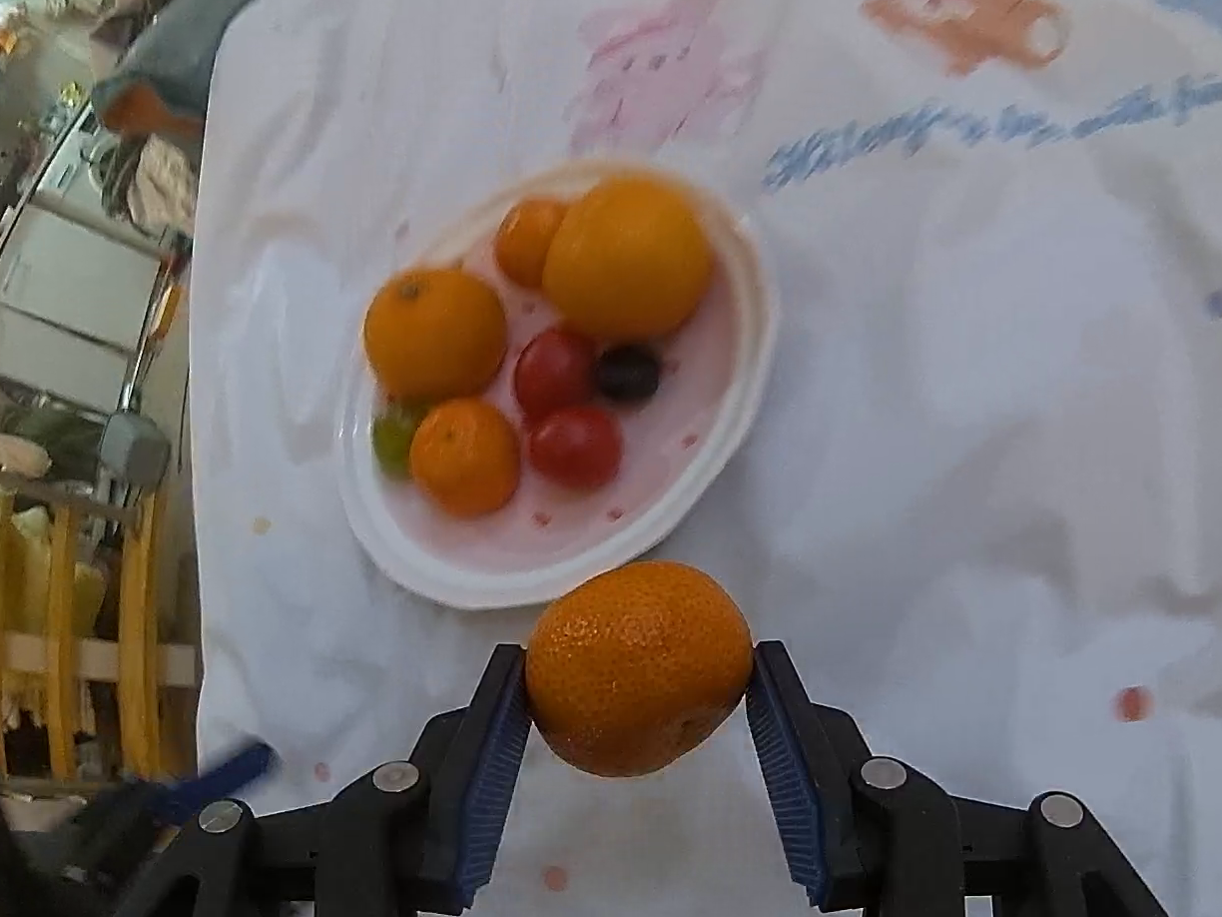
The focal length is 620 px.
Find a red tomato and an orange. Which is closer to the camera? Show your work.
Red tomato: at (577, 446), depth: about 21.2 cm
Orange: at (639, 661), depth: about 10.5 cm
Comparison: 10.5 < 21.2
Closer: orange
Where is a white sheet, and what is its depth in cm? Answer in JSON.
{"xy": [1115, 405], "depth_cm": 14.5}
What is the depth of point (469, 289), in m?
0.236
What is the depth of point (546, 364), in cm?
22.1
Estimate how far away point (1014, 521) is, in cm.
15.5
